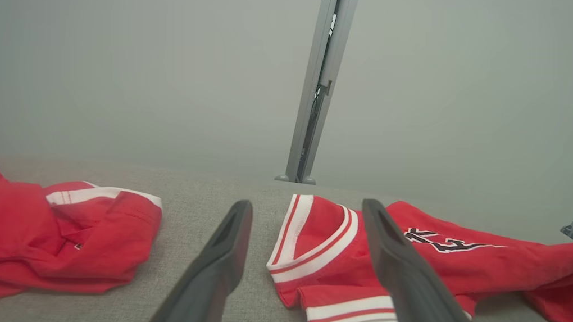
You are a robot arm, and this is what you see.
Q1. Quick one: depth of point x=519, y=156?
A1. About 0.733 metres

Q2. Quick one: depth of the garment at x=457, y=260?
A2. About 0.226 metres

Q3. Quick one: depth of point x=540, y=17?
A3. About 0.596 metres

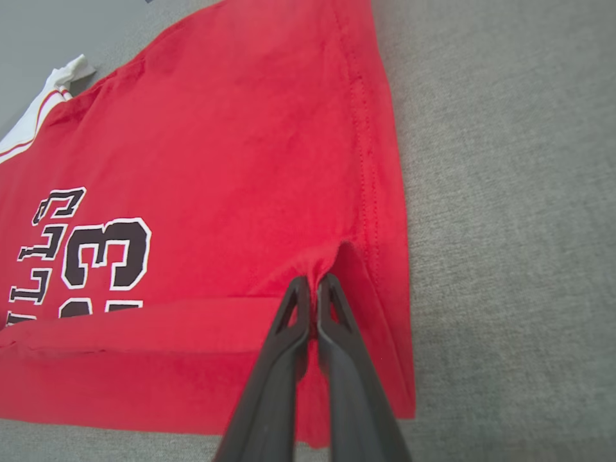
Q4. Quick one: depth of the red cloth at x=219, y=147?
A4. About 0.167 metres

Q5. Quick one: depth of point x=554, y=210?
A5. About 0.103 metres

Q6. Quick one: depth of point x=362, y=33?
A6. About 0.151 metres

